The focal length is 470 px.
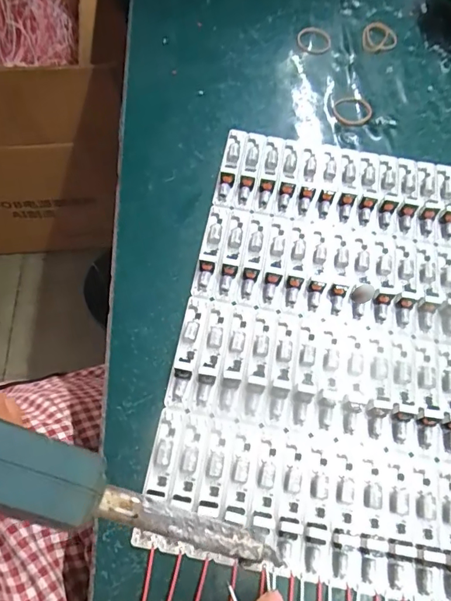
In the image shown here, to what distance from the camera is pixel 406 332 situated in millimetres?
306

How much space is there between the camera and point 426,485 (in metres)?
0.269

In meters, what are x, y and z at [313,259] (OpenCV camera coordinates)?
(0.061, -0.028, 0.322)

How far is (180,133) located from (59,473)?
11.23 inches

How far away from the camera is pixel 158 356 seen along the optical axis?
0.296 meters

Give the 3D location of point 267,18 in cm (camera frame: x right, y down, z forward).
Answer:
(3.8, -25.9, 42.8)

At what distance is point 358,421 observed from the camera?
28.1 cm

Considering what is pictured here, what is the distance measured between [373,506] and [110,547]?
146mm

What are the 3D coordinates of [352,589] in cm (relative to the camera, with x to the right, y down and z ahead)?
(6.7, 15.2, 24.6)

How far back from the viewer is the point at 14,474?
161mm

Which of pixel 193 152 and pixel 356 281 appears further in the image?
pixel 193 152

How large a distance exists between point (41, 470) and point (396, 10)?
0.497 metres

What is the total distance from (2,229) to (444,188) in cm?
94.8

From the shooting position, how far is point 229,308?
0.310 m

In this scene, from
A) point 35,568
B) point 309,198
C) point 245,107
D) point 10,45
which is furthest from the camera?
point 10,45

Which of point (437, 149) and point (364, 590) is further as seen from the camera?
point (437, 149)

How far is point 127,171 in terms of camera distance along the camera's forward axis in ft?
1.165

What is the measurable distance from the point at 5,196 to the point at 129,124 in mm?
659

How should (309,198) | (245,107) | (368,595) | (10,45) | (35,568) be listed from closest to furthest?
(368,595)
(35,568)
(309,198)
(245,107)
(10,45)

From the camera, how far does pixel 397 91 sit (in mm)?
400

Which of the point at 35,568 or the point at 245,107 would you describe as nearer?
the point at 35,568

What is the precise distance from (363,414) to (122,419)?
0.145 m

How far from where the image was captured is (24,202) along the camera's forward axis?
94.8cm
